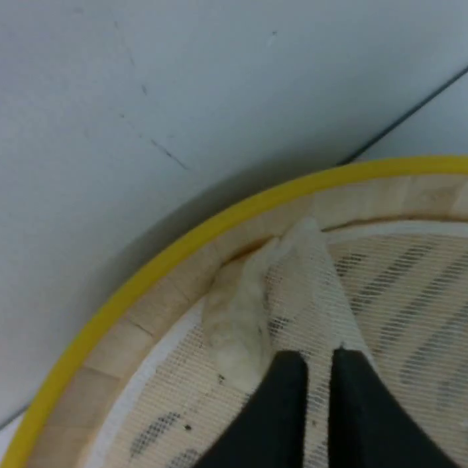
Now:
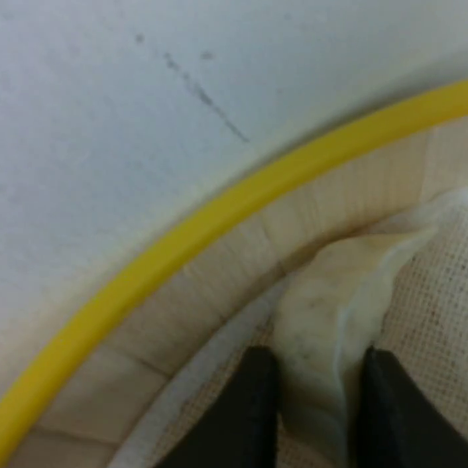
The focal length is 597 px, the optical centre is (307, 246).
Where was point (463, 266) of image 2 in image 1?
[324, 260]
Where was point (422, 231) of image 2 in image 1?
[300, 238]
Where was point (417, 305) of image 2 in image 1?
[295, 284]
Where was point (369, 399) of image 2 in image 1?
on the gripper
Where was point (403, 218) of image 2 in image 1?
[289, 229]
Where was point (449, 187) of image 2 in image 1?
[317, 211]
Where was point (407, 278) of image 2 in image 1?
[289, 267]
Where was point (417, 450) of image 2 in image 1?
on the gripper
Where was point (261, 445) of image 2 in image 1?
on the gripper
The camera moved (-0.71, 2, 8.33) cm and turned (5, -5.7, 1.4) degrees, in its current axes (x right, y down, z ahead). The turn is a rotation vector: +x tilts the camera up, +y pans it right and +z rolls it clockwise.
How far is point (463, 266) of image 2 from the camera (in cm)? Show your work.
Match in image 1: (324, 260)
Lens distortion: small
Without the rotation = (324, 260) rotated by (-5, 5.7, -1.4) degrees = (385, 312)
Disparity in x = 385 - 463 = -78 px
Pixels from centre = 385 - 307 = 78 px
Depth = (focal length · move right - pixels from centre · move ahead) / disparity = (597 · (-0.71) - 78 · 8.33) / (-78) = (-423.87 - 649.74) / (-78) = -1073.61 / (-78) = 13.8 cm
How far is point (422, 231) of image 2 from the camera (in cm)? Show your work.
Match in image 1: (300, 238)
Lens distortion: small
Without the rotation = (300, 238) rotated by (-5, 5.7, -1.4) degrees = (360, 290)
Disparity in x = 360 - 422 = -62 px
Pixels from centre = 360 - 307 = 53 px
Depth = (focal length · move right - pixels from centre · move ahead) / disparity = (597 · (-0.71) - 53 · 8.33) / (-62) = (-423.87 - 441.49) / (-62) = -865.36 / (-62) = 14.0 cm
